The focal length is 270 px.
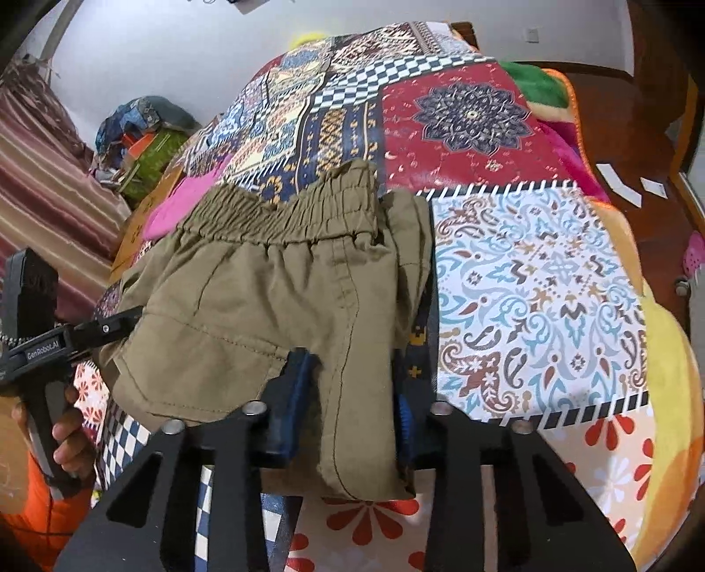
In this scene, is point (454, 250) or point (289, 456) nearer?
point (289, 456)

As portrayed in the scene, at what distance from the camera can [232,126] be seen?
53.8 cm

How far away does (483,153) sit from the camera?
185 millimetres

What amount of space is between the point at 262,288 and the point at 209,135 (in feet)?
2.401

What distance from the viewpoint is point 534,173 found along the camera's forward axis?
0.521 feet

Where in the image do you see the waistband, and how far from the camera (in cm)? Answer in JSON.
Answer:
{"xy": [287, 216], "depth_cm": 17.9}

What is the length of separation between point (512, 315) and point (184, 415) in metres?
0.171

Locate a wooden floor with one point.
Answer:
[639, 145]

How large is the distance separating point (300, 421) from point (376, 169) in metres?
0.202

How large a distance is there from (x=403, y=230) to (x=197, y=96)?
1.830 metres

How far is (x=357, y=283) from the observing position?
0.433 feet

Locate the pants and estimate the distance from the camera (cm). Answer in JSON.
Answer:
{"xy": [265, 299], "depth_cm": 14.1}

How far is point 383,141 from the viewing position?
224 millimetres

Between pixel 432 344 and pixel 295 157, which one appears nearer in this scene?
pixel 432 344

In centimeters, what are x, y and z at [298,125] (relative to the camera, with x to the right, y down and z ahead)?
(-5.4, -19.5, 27.2)

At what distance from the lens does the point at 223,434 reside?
64 millimetres

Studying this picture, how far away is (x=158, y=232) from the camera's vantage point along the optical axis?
439 millimetres

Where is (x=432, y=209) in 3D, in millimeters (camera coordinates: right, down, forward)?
(63, -59, 180)

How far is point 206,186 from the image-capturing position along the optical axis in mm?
418

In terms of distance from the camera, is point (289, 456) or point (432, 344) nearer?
point (289, 456)
